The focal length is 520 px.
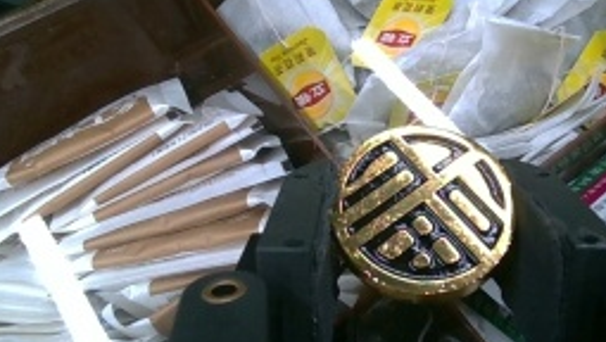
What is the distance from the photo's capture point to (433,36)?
14.2 centimetres

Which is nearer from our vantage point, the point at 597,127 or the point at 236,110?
the point at 597,127

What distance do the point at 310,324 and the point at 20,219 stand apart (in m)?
0.114

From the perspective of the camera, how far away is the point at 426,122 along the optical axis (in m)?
0.143

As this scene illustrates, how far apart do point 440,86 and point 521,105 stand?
1.06 inches

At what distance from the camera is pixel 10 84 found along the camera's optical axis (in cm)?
17.2

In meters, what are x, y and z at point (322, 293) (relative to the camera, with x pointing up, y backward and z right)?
(-0.018, -0.075, 0.003)

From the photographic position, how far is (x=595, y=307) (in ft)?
0.218

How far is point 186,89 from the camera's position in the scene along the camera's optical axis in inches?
7.72

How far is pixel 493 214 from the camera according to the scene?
83 millimetres

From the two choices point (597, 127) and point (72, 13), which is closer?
point (597, 127)

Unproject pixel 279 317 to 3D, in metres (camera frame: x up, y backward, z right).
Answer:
(-0.020, -0.072, -0.003)

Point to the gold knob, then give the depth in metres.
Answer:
(421, 212), 0.085 metres

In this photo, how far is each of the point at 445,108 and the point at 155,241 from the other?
0.282 ft

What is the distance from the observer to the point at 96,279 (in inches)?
5.15

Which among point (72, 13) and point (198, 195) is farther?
point (72, 13)

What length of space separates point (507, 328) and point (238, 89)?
111 mm

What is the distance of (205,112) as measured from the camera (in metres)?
0.178
